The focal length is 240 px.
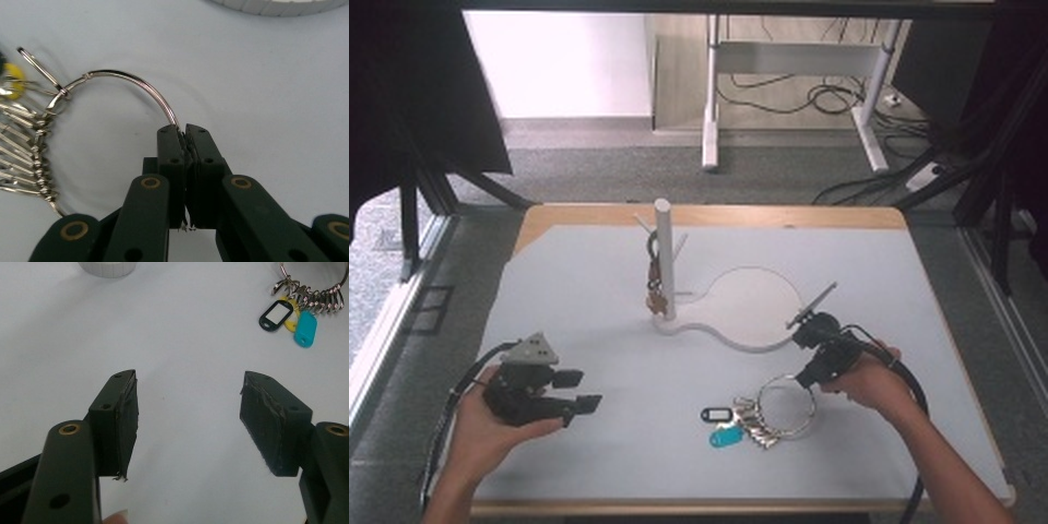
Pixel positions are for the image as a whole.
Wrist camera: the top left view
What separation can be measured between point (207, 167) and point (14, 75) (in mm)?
125

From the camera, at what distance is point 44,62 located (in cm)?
13.5

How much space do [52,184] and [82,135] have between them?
0.036 metres

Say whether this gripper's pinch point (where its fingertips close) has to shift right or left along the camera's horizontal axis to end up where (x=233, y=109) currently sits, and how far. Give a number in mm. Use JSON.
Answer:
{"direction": "right", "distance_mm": 31}

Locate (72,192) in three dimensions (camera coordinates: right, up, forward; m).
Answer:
(-0.062, -0.038, 0.141)

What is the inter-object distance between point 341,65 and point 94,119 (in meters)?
0.139

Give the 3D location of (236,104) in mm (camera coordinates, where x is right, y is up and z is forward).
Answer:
(34, 15, 134)

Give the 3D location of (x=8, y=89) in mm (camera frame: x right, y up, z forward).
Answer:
(-98, 25, 133)

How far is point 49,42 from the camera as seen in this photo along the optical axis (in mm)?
134

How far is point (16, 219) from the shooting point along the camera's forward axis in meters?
0.144

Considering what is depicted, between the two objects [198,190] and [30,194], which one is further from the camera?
[30,194]

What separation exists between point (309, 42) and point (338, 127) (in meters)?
0.049

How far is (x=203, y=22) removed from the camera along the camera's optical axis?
0.131 m

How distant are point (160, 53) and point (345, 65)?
0.324 ft

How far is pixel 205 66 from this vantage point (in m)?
0.133

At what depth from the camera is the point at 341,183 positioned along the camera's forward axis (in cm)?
13.6

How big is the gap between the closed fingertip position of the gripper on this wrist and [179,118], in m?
0.026

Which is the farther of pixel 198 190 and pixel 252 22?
pixel 252 22

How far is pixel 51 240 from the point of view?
0.050 meters

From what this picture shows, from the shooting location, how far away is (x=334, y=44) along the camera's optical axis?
5.11 inches

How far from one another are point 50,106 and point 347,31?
6.56 inches

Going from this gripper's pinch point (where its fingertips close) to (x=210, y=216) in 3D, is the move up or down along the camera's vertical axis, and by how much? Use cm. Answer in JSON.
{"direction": "down", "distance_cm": 2.3}

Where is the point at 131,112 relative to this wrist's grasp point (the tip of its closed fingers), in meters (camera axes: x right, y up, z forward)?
(-0.027, 0.017, 0.023)

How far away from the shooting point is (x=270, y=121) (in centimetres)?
13.4
